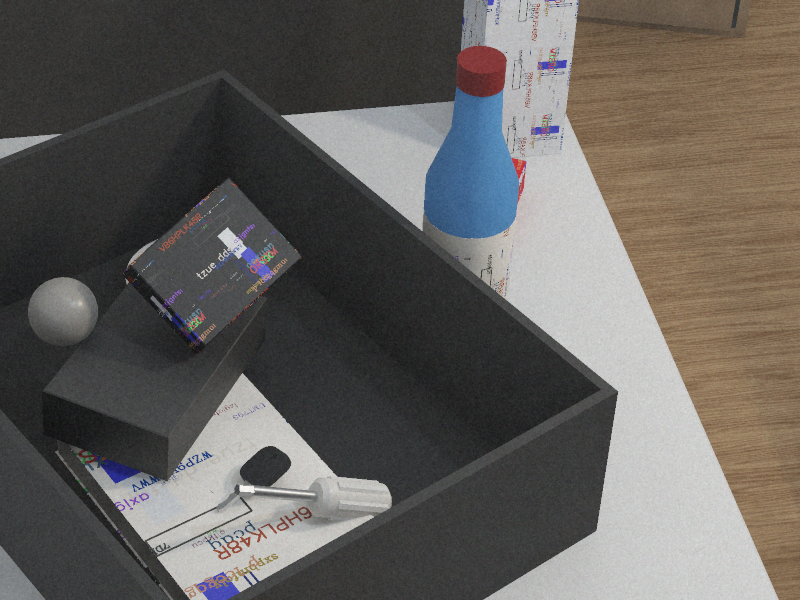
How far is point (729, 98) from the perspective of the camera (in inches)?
102.57

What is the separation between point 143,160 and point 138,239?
0.07m

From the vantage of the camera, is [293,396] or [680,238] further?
[680,238]

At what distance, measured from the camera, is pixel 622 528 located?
1.21m

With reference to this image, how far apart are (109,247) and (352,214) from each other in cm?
19.7

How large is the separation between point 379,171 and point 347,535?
490 millimetres

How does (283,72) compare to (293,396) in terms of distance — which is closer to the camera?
(293,396)

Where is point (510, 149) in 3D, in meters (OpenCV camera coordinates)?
(0.084, -0.115, 1.483)

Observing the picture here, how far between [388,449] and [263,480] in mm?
110

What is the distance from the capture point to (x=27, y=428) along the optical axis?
124.7 centimetres

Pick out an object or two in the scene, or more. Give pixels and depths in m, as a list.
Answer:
- ball [62,311]: 1.184 m
- screwdriver [330,497]: 1.149 m

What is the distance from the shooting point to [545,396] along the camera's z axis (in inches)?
46.32

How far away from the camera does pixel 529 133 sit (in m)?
1.48

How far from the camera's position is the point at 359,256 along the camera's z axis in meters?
1.29

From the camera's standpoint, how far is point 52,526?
1080mm

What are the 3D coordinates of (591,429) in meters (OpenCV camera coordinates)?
(0.111, 0.075, 1.129)

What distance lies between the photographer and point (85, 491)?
120.8 centimetres

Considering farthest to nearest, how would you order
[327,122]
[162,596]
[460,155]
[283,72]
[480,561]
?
[283,72], [327,122], [460,155], [480,561], [162,596]
